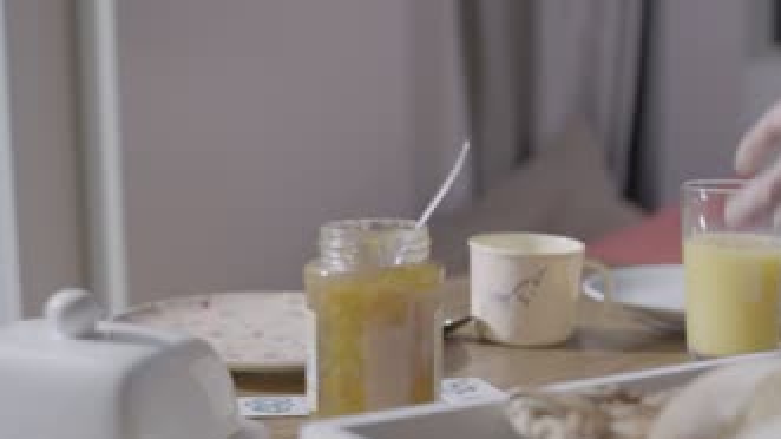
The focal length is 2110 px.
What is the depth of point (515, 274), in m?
1.49
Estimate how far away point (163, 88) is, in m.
2.21
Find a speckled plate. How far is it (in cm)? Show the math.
Position in the image: (237, 326)
Edge pixels: (119, 315), (305, 338)
Apparent size = sqrt((305 - 119)^2 + (338 - 315)^2) = 187 px
Physical size: about 13.3 cm
Depth = focal length * physical size / apparent size = 2110 * 13.3 / 187 = 150.1 cm
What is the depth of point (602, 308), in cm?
164.9
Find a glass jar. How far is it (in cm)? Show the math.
Position in the image: (373, 317)
Edge pixels: (369, 409), (378, 220)
Apparent size = sqrt((378 - 369)^2 + (409 - 220)^2) = 189 px
Physical size: about 11.1 cm
Depth = focal length * physical size / apparent size = 2110 * 11.1 / 189 = 123.9 cm
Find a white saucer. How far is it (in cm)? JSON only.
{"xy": [668, 291], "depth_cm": 166.6}
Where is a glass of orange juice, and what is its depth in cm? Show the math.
Position in the image: (732, 272)
Edge pixels: (720, 180), (742, 352)
Apparent size = sqrt((742 - 720)^2 + (352 - 180)^2) = 173 px
Physical size: about 12.0 cm
Depth = focal length * physical size / apparent size = 2110 * 12.0 / 173 = 146.4 cm
